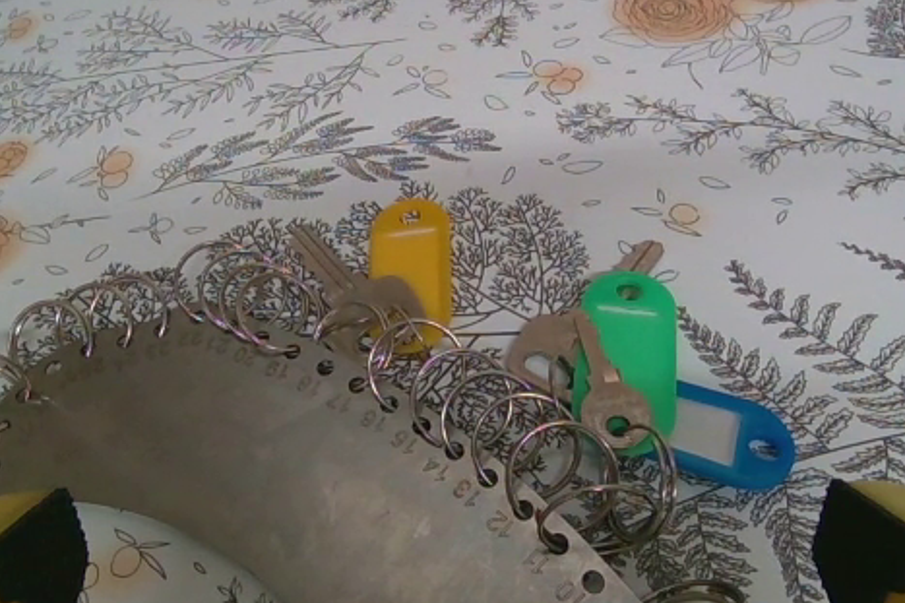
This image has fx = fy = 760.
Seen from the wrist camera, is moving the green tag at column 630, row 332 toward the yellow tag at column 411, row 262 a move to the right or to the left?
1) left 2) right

1)

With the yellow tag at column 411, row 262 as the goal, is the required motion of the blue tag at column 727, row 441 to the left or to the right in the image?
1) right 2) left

2)

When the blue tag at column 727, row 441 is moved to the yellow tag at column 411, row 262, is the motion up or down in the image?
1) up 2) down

1)

